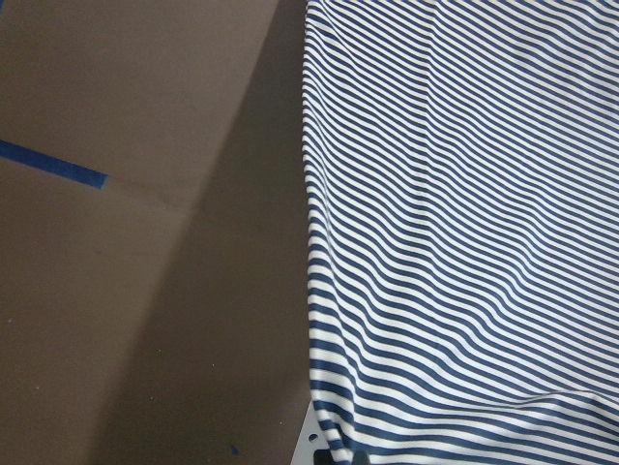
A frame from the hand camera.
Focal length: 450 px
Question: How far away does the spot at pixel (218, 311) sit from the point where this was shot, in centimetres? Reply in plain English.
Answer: I'd estimate 30.3 cm.

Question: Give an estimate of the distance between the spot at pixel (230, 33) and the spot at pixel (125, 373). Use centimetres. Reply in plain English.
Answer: Around 23.3 cm.

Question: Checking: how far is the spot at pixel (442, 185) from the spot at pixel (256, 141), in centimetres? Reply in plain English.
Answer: Approximately 12.7 cm.

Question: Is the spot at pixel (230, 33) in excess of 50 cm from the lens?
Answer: No

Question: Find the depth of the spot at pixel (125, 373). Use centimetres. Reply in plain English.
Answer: Depth: 29.8 cm.

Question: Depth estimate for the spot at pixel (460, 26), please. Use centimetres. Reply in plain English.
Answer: 32.9 cm from the camera.

